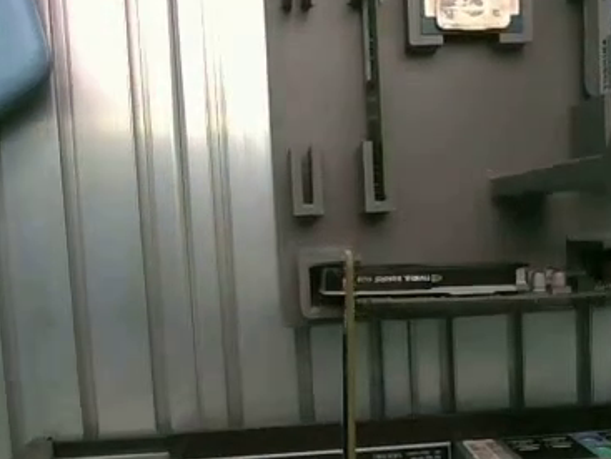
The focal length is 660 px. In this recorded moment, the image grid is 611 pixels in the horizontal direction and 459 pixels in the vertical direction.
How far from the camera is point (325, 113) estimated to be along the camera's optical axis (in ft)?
1.152

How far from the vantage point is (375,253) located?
0.350 metres

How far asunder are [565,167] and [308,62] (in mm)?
147

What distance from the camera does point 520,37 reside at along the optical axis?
346 mm

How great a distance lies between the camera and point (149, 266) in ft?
1.156

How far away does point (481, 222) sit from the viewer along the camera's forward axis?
35.4 cm

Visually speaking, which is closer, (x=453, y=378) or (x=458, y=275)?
(x=458, y=275)

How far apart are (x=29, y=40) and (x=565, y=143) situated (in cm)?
27.8

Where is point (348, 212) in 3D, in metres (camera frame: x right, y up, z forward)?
(0.023, 0.009, 0.350)

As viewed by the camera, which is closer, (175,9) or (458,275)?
(458,275)

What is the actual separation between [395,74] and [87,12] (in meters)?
0.165

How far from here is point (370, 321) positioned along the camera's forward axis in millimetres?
360

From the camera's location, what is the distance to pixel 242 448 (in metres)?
0.339

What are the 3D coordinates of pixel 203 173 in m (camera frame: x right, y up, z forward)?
(-0.054, 0.029, 0.354)

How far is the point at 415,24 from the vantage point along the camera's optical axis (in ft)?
1.127

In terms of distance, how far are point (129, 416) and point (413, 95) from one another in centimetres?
23.1

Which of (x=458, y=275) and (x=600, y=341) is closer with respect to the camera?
(x=458, y=275)

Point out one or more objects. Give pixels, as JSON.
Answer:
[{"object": "ram", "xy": [350, 376]}]
